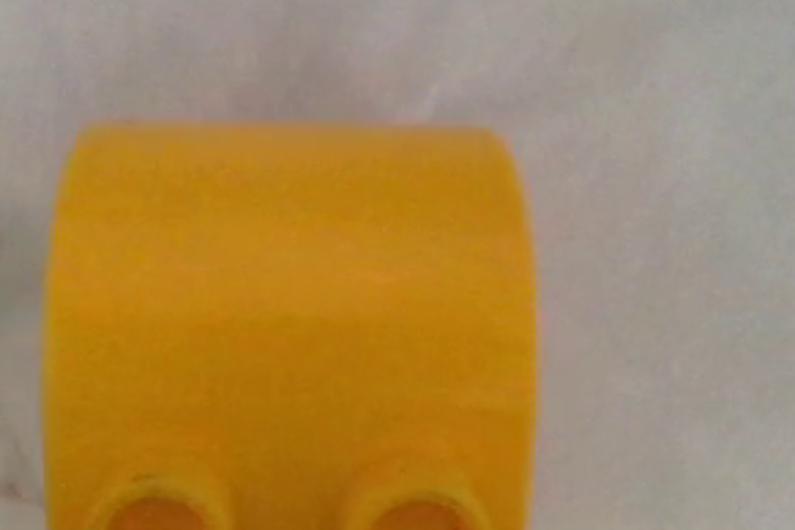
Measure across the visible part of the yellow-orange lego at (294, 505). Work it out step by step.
Real span ≈ 3.0 cm
Edge pixels: (50, 505), (523, 505)
Span in pixels = 523 − 50 = 473 px
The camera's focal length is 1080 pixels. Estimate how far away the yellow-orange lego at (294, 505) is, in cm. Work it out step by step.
Depth = focal length × real span / span in pixels = 1080 × 3.0 / 473 = 6.8 cm
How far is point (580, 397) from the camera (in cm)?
11.4
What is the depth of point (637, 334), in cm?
11.2
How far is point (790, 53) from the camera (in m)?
0.107
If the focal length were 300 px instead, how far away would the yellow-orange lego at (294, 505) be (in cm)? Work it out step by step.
Depth = focal length × real span / span in pixels = 300 × 3.0 / 473 = 1.9 cm
